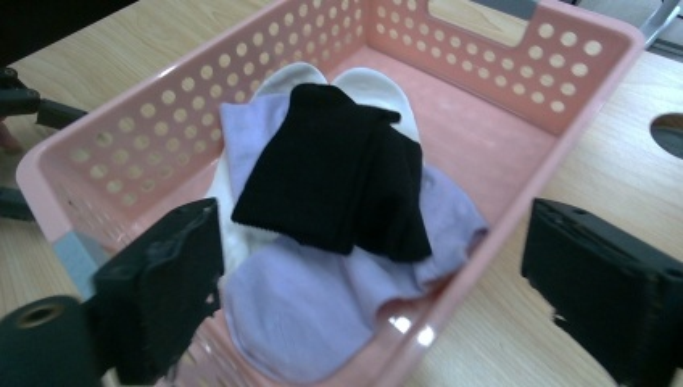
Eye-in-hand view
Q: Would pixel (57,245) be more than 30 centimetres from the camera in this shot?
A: No.
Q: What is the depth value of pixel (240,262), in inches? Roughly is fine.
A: Its depth is about 9 inches.
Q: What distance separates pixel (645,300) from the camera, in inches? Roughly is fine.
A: Looks like 2 inches.
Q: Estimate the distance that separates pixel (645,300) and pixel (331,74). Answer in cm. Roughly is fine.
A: My estimate is 29 centimetres.
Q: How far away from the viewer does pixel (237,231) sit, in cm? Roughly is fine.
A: That's 23 centimetres.
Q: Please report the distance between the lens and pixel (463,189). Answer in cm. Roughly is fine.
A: I'd estimate 24 centimetres.
